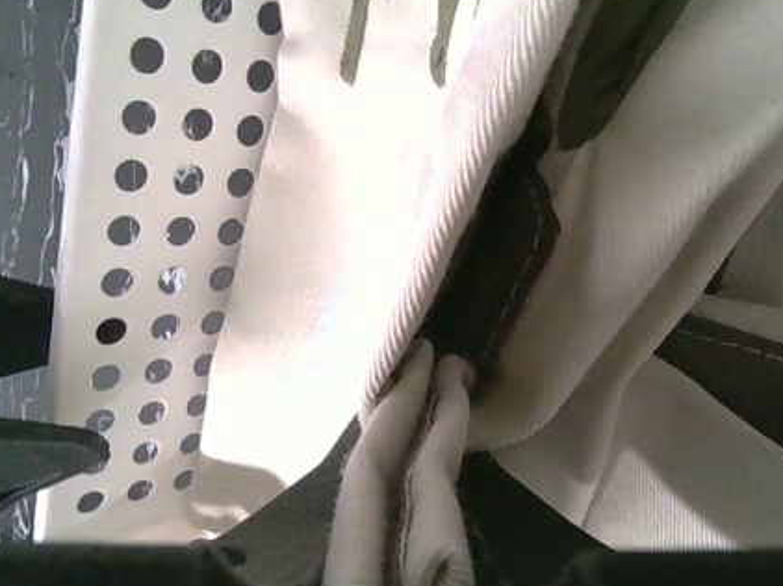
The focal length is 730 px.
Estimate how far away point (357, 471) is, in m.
0.10
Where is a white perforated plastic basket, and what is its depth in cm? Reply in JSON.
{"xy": [175, 93], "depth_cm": 17.8}
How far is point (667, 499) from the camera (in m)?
0.15
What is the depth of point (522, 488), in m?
0.10
